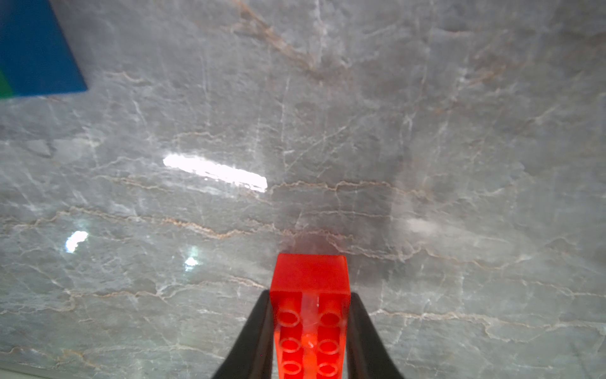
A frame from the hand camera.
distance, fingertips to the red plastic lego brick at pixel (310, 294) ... 1.5 cm
